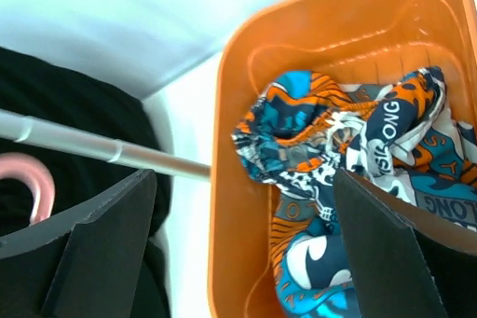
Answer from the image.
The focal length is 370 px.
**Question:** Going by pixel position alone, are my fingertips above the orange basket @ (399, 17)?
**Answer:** no

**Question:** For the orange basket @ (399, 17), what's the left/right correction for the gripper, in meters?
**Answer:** 0.182 m to the right

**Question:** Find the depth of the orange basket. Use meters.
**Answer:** 0.426 m

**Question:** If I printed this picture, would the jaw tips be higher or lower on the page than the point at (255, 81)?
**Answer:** lower

